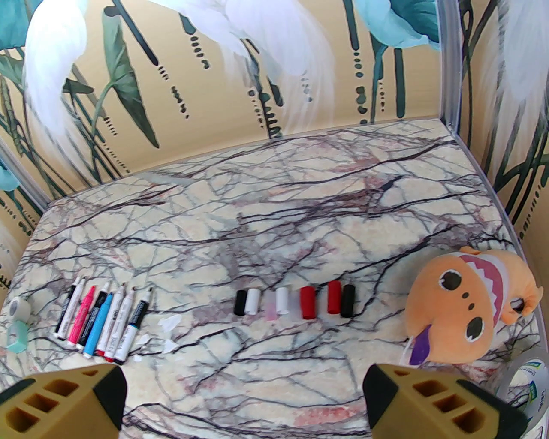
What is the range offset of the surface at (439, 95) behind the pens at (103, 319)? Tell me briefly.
Roughly 62 millimeters farther from the camera.
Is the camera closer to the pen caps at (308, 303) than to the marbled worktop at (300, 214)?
Yes.
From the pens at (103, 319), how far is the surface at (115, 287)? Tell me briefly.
Somewhere around 66 millimeters.
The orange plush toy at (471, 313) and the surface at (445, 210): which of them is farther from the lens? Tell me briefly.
It's the surface at (445, 210).
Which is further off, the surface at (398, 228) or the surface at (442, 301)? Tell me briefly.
Looks like the surface at (398, 228).
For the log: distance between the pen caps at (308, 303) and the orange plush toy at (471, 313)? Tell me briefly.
About 189 millimeters apart.
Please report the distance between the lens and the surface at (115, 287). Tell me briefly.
Its depth is about 449 millimeters.
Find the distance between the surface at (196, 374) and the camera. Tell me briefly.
The camera is 315 millimeters from the surface at (196, 374).
